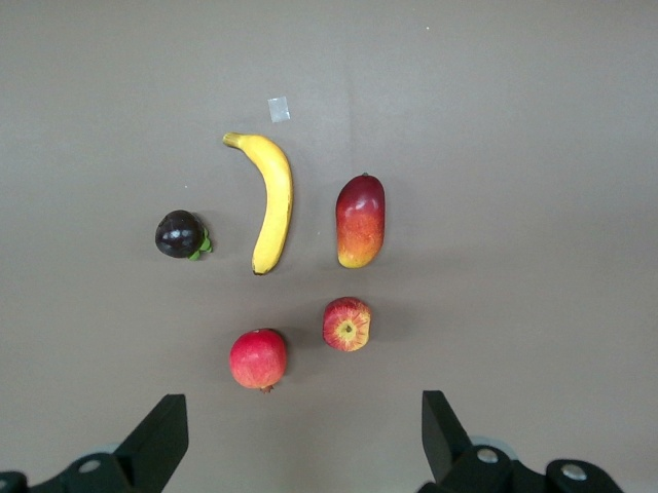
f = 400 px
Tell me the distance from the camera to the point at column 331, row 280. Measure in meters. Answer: 0.563m
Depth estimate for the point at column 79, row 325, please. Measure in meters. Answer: 0.579m
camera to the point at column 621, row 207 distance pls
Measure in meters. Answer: 0.536m
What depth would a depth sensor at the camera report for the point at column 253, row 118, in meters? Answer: 0.520m
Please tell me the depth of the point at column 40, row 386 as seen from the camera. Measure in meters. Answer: 0.598m
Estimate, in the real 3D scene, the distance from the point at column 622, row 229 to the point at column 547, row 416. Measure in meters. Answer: 0.294m
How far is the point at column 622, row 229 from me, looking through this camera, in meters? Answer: 0.542m
